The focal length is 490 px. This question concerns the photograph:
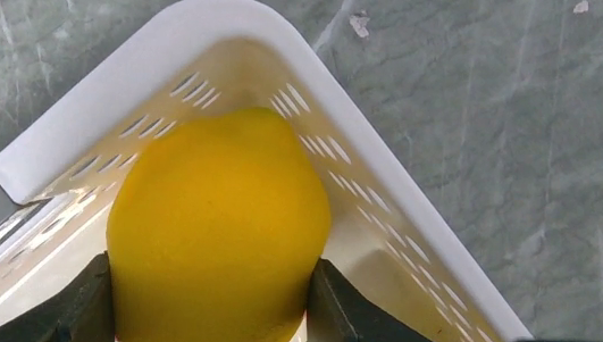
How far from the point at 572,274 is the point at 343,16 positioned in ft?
0.43

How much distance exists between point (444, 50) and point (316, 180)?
8.0cm

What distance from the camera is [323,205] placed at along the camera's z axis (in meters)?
0.13

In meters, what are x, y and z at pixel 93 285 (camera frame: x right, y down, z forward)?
(-0.049, 0.027, 0.109)

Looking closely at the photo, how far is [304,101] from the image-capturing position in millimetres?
105

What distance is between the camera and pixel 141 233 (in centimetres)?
11.7

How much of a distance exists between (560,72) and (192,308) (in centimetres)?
15.4

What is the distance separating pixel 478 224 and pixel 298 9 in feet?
0.34

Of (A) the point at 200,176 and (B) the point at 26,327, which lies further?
(A) the point at 200,176

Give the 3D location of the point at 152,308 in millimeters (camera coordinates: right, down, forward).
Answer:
(-37, 34, 118)

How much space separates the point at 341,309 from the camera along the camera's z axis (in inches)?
3.91

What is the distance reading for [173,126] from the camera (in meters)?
0.13

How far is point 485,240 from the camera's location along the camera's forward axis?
0.19 m

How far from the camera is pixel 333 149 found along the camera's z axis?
0.12 meters

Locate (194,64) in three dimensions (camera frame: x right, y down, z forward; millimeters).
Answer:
(-21, -21, 96)

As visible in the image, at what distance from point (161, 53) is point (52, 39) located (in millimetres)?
101

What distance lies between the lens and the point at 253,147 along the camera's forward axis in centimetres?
12.5

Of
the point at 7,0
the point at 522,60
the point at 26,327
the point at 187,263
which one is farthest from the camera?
the point at 522,60

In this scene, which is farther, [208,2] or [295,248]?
[295,248]

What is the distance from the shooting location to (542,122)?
0.624 ft

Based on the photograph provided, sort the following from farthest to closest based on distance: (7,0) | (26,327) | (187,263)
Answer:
(7,0)
(187,263)
(26,327)

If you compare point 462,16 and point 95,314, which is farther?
point 462,16

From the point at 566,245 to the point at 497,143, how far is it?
4.8 centimetres
